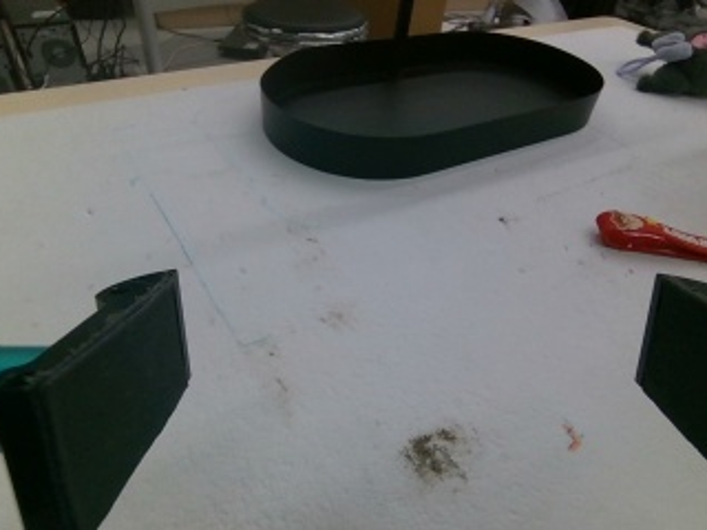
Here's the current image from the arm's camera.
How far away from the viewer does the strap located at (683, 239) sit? It's about 277 mm away.
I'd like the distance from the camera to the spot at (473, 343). Close to 221 mm.
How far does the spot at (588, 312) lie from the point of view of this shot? Roughly 242 mm from the viewpoint.
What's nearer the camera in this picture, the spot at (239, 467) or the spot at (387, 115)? It's the spot at (239, 467).
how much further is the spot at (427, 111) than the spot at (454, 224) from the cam It's 115 mm farther away.
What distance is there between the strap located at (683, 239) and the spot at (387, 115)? ~231 mm
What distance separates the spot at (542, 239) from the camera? I'd say 288 mm.
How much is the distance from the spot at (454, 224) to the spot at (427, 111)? Roughly 157 mm.
